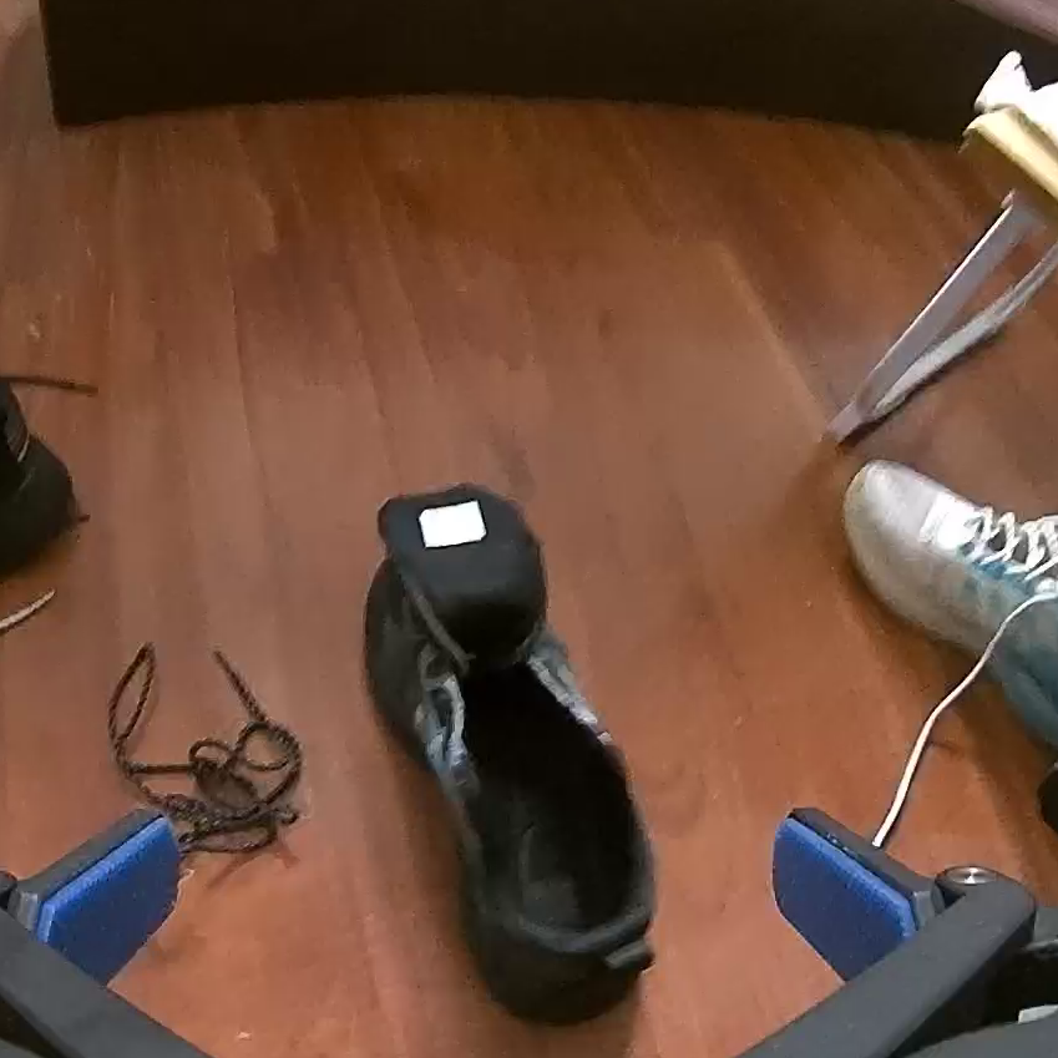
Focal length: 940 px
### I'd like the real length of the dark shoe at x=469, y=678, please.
28.8 cm

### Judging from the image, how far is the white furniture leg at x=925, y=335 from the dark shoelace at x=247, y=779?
51.4 cm

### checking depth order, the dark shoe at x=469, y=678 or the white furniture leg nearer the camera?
the dark shoe

